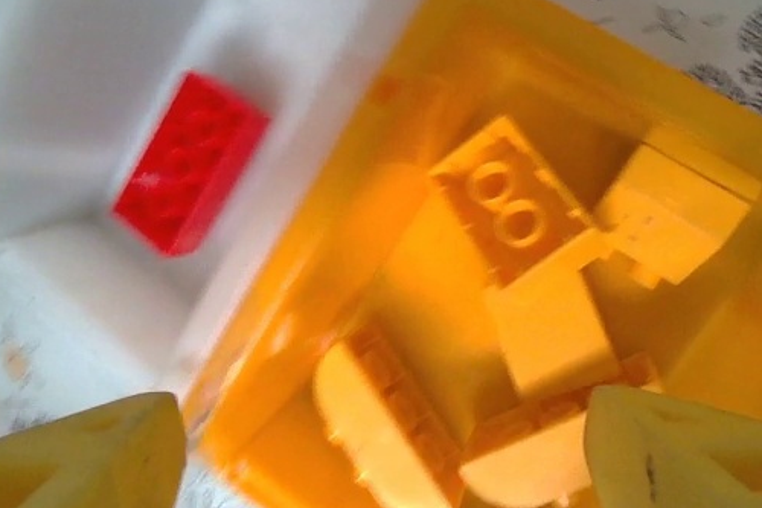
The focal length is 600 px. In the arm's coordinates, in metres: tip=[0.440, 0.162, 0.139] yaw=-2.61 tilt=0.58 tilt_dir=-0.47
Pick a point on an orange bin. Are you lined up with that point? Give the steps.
Orange bin: pixel (755, 336)
Spot straight below the gripper: (488, 313)
Error right in the picture ~ 0.072 m
Error up in the picture ~ -0.003 m
Picture right, in the arm's axes = (cos(yaw), sin(yaw)) = (cos(-2.61), sin(-2.61)) = (-0.862, -0.507)
Picture up, in the arm's axes = (-sin(yaw), cos(yaw)) = (0.507, -0.862)
Move = error right * picture right + error up * picture up = 0.072 * (-0.862, -0.507) + (-0.003) * (0.507, -0.862) = (-0.064, -0.034) m
New position = tip + move = (0.440, 0.162) + (-0.064, -0.034) = (0.376, 0.128) m
Distance to move = sqrt((-0.064)**2 + (-0.034)**2) = 0.072 m
Lined up (within 0.02 m)? 0.072 >= 0.02, so no
